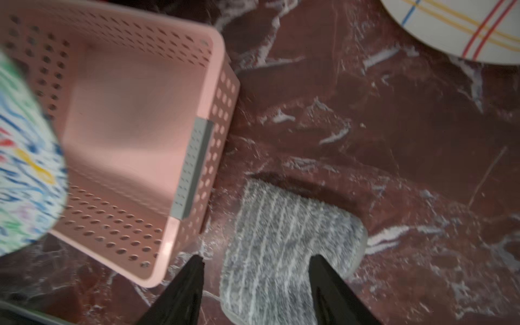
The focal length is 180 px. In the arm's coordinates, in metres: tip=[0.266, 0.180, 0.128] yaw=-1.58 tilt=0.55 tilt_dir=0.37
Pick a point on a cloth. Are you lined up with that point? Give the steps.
Cloth: pixel (280, 225)
Going straight down, the gripper lands at: (276, 218)
Error right in the image: about 0.005 m
Error up in the image: about -0.005 m
Image right, in the arm's axes = (cos(yaw), sin(yaw)) = (cos(-1.58), sin(-1.58)) = (-0.009, -1.000)
Image up, in the arm's axes = (-sin(yaw), cos(yaw)) = (1.000, -0.009)
Move = error right * image right + error up * image up = 0.005 * (-0.009, -1.000) + (-0.005) * (1.000, -0.009) = (-0.005, -0.005) m
Goal = tip + move = (0.266, 0.180) + (-0.005, -0.005) = (0.261, 0.175) m
Distance to move = sqrt((-0.005)^2 + (-0.005)^2) = 0.007 m
Lined up (within 0.02 m)? 0.007 < 0.02, so yes
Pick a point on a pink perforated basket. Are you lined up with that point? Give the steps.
Pink perforated basket: pixel (141, 113)
Going straight down, the gripper lands at: (276, 218)
Error right in the image: about -0.194 m
Error up in the image: about 0.117 m
Image right, in the arm's axes = (cos(yaw), sin(yaw)) = (cos(-1.58), sin(-1.58)) = (-0.009, -1.000)
Image up, in the arm's axes = (-sin(yaw), cos(yaw)) = (1.000, -0.009)
Move = error right * image right + error up * image up = -0.194 * (-0.009, -1.000) + 0.117 * (1.000, -0.009) = (0.119, 0.193) m
Goal = tip + move = (0.266, 0.180) + (0.119, 0.193) = (0.385, 0.373) m
Distance to move = sqrt(0.119^2 + 0.193^2) = 0.227 m
Lined up (within 0.02 m)? 0.227 >= 0.02, so no
